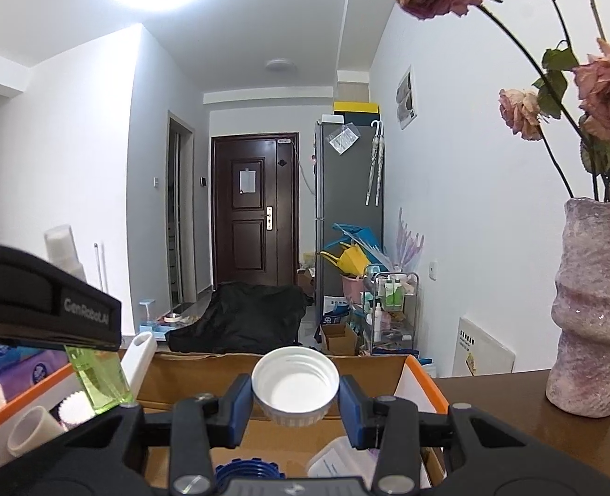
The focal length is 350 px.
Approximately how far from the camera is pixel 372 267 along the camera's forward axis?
2136 millimetres

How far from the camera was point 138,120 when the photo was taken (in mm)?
2510

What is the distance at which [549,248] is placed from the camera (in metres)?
0.74

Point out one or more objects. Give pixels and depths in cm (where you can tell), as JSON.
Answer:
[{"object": "white bottle", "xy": [138, 361], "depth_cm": 28.1}, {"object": "pink vase", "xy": [599, 308]}, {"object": "blue ring cap", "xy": [248, 470]}, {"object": "white screw cap", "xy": [295, 386], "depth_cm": 13.9}, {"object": "white tube", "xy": [31, 431]}, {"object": "green spray bottle", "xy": [101, 379], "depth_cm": 16.9}]

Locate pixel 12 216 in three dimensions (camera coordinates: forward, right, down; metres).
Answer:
(2.372, -2.682, -0.424)

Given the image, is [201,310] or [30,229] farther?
[201,310]

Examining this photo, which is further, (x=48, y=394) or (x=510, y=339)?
(x=510, y=339)

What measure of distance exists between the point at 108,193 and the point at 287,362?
272.4 cm

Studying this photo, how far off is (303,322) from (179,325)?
1099mm

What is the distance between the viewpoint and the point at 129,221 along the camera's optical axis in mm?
2447

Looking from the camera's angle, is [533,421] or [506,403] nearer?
[533,421]

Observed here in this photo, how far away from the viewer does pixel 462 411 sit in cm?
8.1

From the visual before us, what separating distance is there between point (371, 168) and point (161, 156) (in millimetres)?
1921

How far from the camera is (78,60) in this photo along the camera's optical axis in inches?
89.62

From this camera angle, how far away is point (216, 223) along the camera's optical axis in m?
4.57

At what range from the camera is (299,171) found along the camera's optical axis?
14.796ft

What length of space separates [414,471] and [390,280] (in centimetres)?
173.1

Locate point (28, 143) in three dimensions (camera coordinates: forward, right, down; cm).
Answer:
(232.5, -247.4, -107.9)
